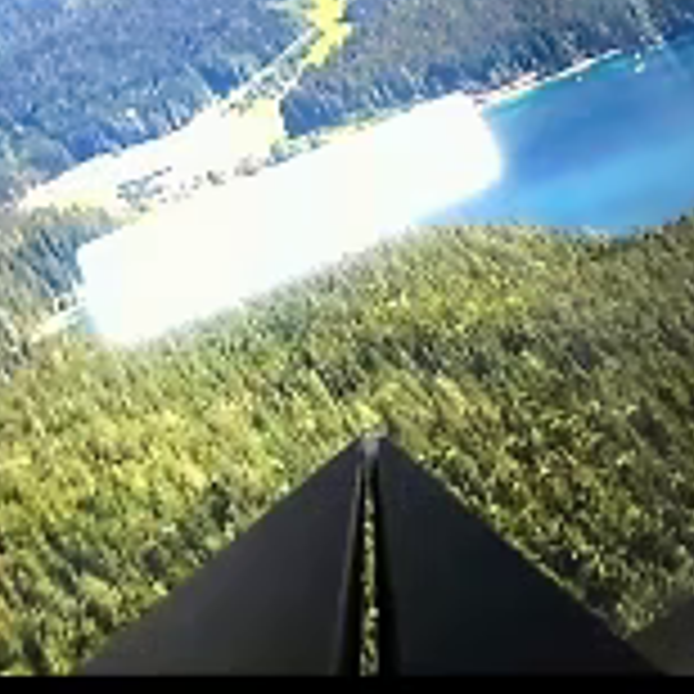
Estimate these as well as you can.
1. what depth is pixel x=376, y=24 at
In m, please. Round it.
0.47 m
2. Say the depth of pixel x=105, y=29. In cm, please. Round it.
45 cm
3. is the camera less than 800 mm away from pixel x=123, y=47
yes
